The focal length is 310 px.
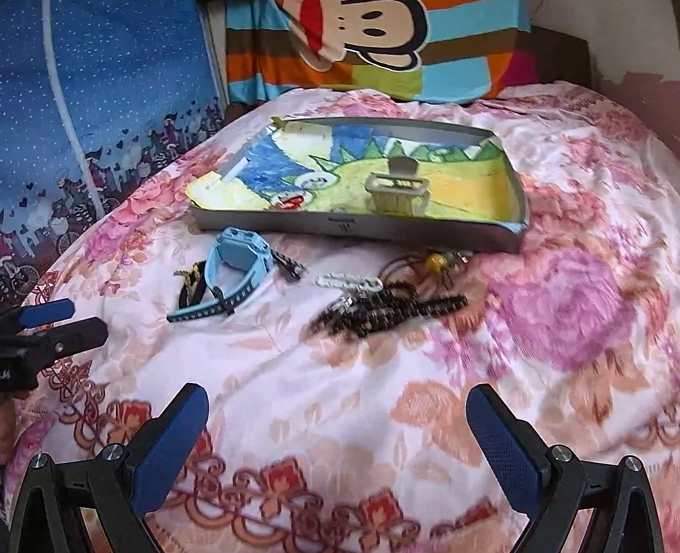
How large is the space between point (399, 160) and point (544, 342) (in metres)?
0.215

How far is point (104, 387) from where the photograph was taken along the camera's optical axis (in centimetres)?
12.9

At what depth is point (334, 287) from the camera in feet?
0.852

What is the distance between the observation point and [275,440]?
0.422 feet

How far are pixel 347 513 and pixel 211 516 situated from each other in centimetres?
6.5

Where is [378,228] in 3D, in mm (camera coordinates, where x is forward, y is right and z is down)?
(263, 34, -42)

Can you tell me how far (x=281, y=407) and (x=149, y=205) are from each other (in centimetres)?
44.4

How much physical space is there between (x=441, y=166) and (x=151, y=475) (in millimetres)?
403

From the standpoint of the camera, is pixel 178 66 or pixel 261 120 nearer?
pixel 261 120

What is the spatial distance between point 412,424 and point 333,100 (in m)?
0.685

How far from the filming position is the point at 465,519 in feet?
0.322

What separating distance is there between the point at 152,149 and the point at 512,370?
117.7 centimetres

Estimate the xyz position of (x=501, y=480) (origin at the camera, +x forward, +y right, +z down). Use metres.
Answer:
(0.068, 0.049, 0.060)

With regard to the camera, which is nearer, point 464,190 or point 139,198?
point 464,190

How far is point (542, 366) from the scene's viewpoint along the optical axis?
15.7 cm

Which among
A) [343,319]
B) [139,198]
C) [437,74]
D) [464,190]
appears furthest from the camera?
[437,74]

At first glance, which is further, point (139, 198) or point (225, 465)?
point (139, 198)

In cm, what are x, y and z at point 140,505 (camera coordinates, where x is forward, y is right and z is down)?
(4.7, -4.9, 5.4)

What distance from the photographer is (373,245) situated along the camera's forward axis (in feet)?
0.934

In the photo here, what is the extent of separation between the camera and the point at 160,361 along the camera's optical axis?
15.1cm

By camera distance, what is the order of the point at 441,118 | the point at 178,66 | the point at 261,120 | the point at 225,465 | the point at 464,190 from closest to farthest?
1. the point at 225,465
2. the point at 464,190
3. the point at 261,120
4. the point at 441,118
5. the point at 178,66

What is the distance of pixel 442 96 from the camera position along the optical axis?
3.164 ft

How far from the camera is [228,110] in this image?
1294mm
